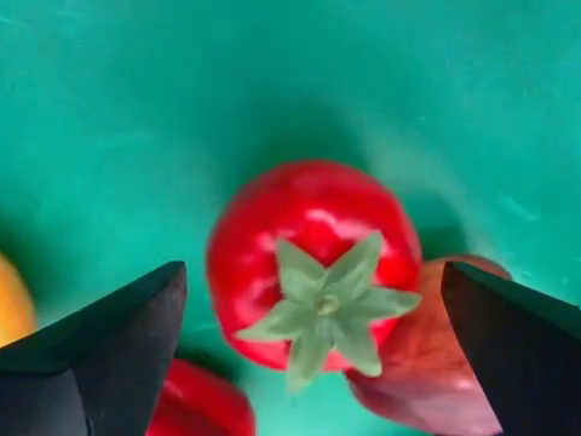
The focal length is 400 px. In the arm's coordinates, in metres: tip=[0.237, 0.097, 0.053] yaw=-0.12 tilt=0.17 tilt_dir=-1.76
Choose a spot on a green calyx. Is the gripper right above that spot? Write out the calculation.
Green calyx: pixel (326, 303)
Where the gripper would land: (322, 254)
Offset right in the picture ≈ 0.002 m
Offset up in the picture ≈ -0.014 m
Picture right, in the arm's axes = (cos(yaw), sin(yaw)) = (cos(-0.12), sin(-0.12)) = (0.993, -0.120)
Picture up, in the arm's axes = (-sin(yaw), cos(yaw)) = (0.120, 0.993)
Move = offset right × picture right + offset up × picture up = 0.002 × (0.993, -0.120) + (-0.014) × (0.120, 0.993) = (0.000, -0.014) m
Goal = tip + move = (0.237, 0.097) + (0.000, -0.014) = (0.237, 0.083) m
Length of the move = √(0.000² + (-0.014)²) = 0.014 m
Lined up (within 0.02 m)? 0.014 < 0.02, so yes
